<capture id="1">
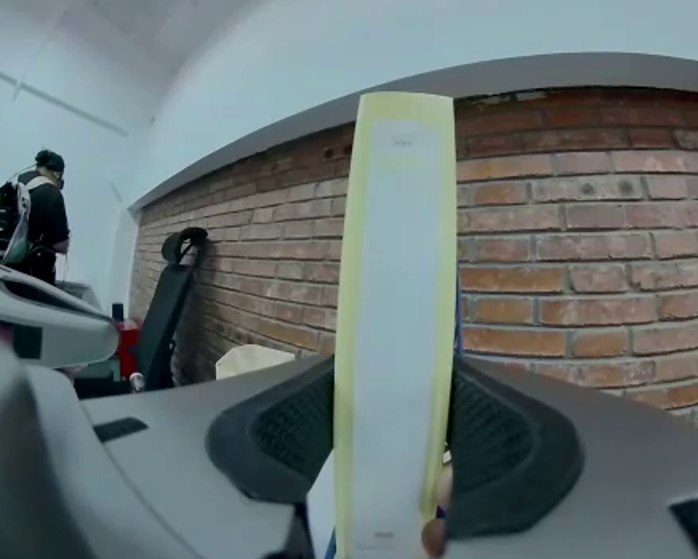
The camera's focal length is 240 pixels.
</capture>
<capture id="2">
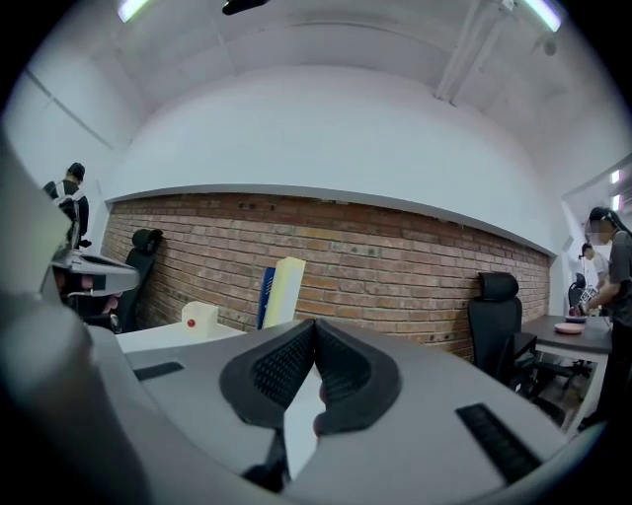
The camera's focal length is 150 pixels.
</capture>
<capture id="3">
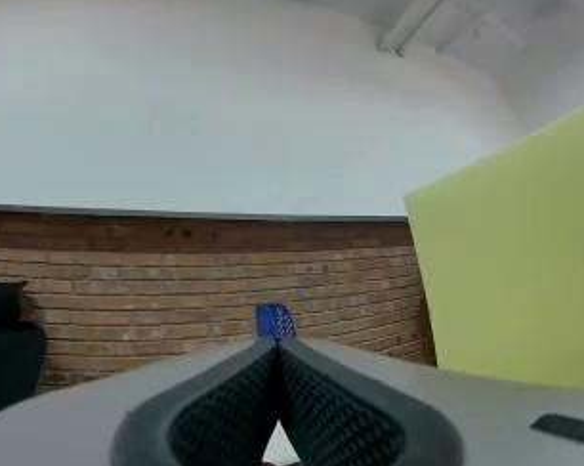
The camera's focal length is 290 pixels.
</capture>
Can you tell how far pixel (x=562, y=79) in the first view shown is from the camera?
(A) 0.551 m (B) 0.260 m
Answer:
B
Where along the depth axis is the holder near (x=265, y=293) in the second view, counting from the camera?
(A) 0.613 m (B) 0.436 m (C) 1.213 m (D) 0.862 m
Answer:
B
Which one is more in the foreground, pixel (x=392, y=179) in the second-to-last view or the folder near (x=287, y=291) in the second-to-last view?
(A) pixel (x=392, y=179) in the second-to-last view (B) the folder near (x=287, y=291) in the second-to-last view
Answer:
B
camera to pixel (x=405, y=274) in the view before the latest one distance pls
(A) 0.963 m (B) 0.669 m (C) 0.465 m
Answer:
B
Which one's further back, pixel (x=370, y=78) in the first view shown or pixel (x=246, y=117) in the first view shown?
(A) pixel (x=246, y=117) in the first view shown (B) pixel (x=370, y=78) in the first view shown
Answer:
A
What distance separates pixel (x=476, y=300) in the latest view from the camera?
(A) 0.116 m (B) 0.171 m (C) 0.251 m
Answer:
C
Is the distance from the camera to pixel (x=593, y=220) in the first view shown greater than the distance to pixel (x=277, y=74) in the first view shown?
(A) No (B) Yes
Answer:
A
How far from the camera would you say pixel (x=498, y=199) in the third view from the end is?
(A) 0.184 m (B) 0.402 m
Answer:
B
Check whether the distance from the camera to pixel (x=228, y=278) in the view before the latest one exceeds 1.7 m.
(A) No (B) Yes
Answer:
A
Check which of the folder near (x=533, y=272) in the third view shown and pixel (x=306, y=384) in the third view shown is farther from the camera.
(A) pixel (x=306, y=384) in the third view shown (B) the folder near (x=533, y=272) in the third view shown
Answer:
B
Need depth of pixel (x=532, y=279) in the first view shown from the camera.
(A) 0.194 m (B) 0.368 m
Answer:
B
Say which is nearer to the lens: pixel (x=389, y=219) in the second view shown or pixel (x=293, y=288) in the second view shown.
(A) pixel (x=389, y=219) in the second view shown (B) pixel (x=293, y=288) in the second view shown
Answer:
B
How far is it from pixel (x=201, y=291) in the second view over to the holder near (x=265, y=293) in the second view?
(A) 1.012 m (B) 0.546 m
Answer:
B
